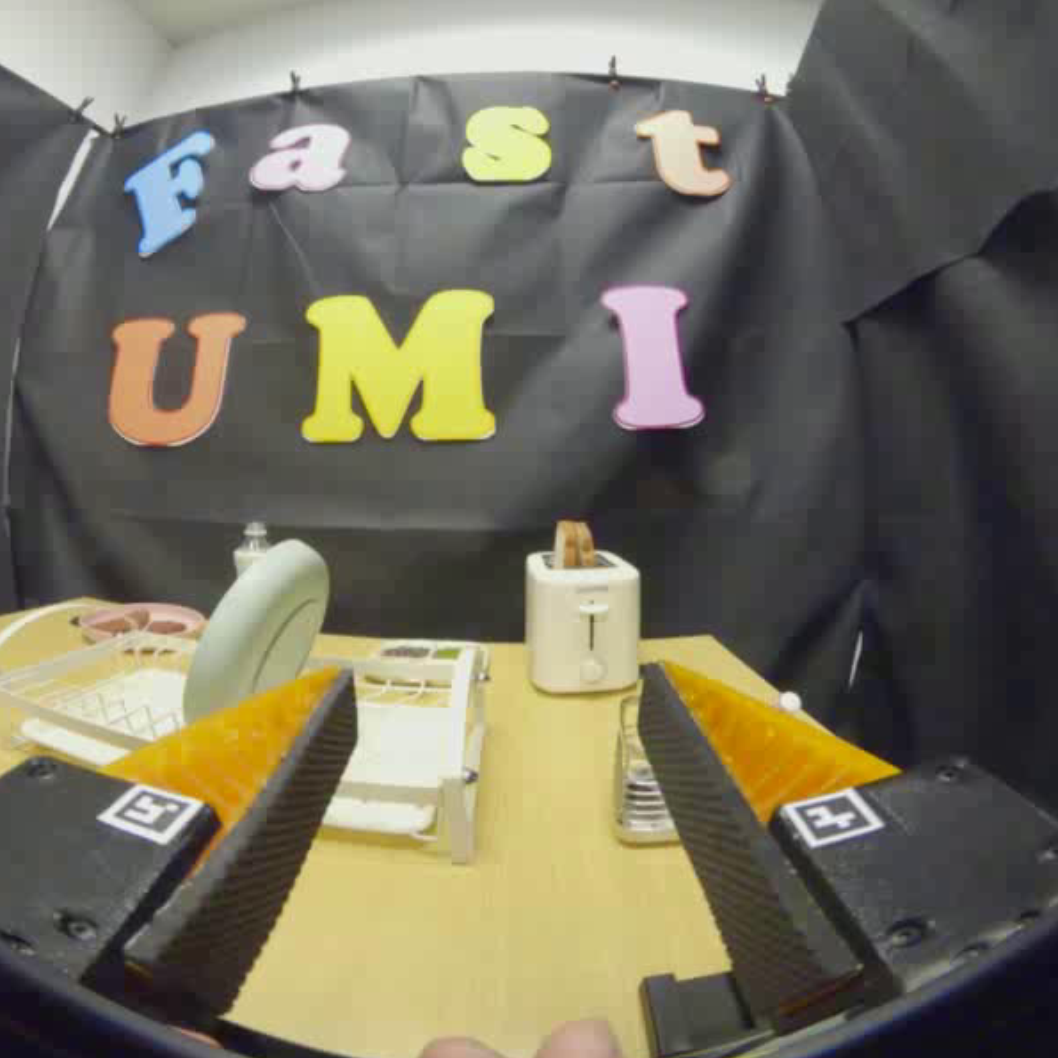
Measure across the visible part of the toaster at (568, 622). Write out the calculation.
Real span: about 12.4 cm
Edges: (527, 622), (639, 622)
Apparent span = 639 - 527 = 112 px
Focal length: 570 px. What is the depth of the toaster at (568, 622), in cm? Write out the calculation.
Depth = focal length * real span / apparent span = 570 * 12.4 / 112 = 63.1 cm
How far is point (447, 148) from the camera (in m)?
1.10
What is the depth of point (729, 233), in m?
1.06
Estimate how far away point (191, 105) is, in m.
1.10
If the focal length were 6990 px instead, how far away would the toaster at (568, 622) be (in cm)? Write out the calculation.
Depth = focal length * real span / apparent span = 6990 * 12.4 / 112 = 773.9 cm
